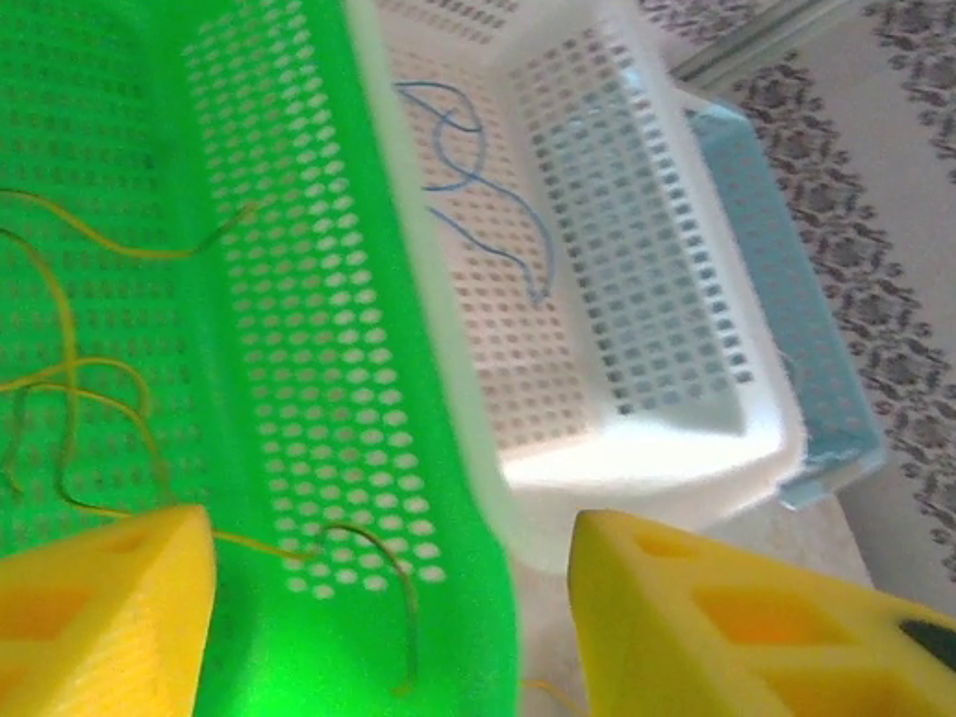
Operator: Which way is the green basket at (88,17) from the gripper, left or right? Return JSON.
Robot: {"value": "left"}
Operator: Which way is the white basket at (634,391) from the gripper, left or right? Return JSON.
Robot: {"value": "right"}
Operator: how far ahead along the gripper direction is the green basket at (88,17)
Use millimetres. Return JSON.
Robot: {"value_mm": 265}
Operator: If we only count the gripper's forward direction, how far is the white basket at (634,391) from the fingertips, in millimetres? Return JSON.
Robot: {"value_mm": 297}
